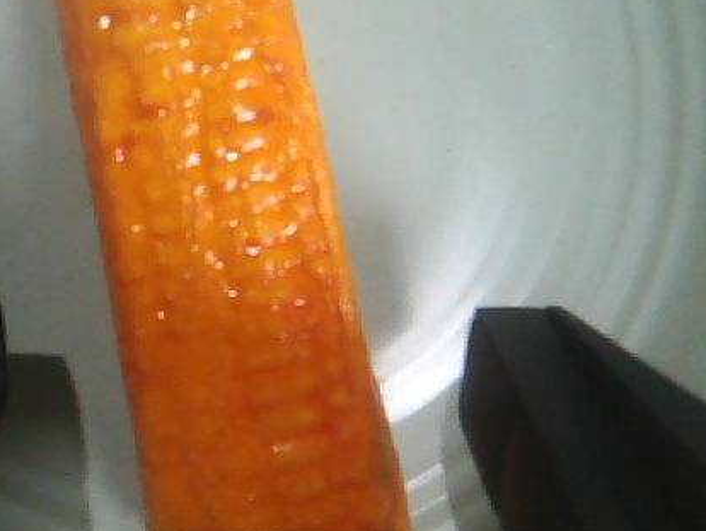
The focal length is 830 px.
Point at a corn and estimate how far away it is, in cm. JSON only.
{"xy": [273, 492], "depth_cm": 11.0}
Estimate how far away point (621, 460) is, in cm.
8.2
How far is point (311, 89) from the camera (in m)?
0.120
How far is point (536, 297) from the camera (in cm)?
15.6
